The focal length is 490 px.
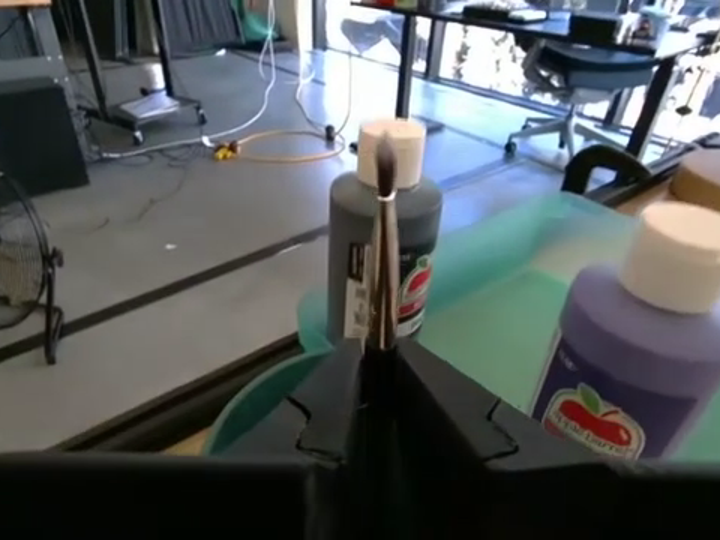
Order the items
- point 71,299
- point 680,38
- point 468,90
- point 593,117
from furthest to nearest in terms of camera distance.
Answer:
point 468,90 → point 593,117 → point 680,38 → point 71,299

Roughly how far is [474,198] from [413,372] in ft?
7.943

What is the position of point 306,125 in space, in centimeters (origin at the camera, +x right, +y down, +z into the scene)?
(-35.0, -93.9, 314.2)

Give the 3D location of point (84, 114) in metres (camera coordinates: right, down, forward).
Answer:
(-1.645, -0.929, 2.791)

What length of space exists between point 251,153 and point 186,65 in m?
2.111

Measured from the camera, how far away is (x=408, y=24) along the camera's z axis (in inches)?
103.49

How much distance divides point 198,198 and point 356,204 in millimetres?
2209

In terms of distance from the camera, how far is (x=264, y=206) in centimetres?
223.5

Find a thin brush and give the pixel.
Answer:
(386,261)

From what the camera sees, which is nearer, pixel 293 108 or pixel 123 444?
pixel 123 444

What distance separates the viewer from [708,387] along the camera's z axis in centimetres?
14.6

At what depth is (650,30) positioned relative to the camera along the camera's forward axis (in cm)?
167.1

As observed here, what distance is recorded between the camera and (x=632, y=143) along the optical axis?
6.820 feet

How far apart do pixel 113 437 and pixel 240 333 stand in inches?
52.35

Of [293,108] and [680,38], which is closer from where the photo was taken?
[680,38]

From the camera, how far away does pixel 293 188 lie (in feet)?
7.872

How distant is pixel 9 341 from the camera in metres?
1.422

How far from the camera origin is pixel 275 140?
114.92 inches
